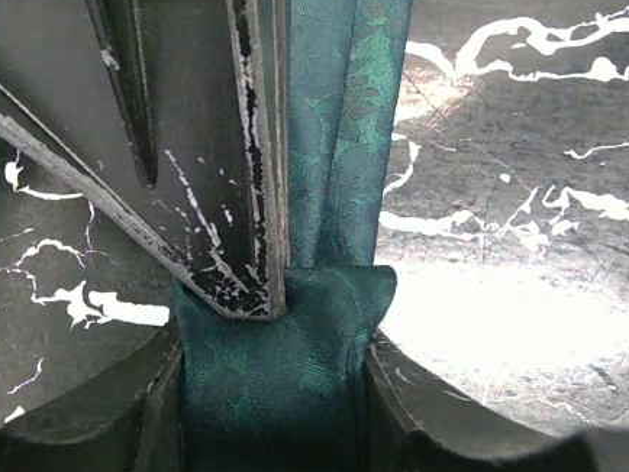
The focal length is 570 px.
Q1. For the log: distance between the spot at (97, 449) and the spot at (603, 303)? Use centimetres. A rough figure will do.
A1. 14 cm or so.

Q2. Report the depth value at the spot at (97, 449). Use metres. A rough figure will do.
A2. Around 0.06 m.

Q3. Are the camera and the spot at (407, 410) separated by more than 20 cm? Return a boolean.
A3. False

